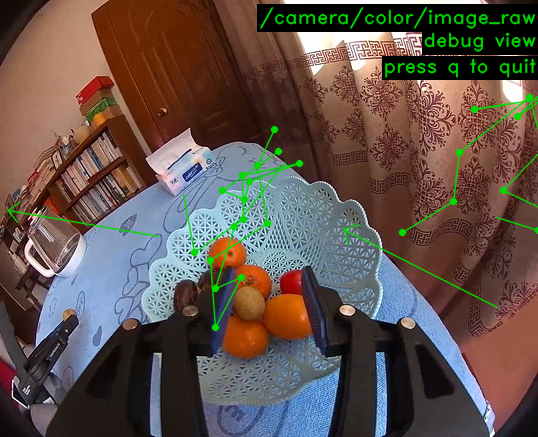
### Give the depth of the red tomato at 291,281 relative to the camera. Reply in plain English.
It's roughly 0.165 meters from the lens.

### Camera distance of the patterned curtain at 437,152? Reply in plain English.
The camera is 0.247 meters from the patterned curtain at 437,152.

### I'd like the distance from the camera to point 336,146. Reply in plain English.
Its depth is about 0.715 meters.

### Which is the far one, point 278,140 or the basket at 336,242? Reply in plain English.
That would be point 278,140.

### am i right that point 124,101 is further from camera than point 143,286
Yes

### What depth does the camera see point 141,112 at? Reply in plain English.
About 1.067 meters from the camera.

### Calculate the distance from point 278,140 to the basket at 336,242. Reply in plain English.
I get 0.944 meters.

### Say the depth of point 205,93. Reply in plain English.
Somewhere near 1.119 meters.

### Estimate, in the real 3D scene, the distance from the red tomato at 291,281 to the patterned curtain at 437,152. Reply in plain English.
Close to 0.326 meters.

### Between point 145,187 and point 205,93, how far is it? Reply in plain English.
roughly 0.722 meters

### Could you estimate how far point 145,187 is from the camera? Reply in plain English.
It's roughly 1.136 meters from the lens.

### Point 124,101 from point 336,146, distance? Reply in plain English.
Best guess: 1.359 meters.

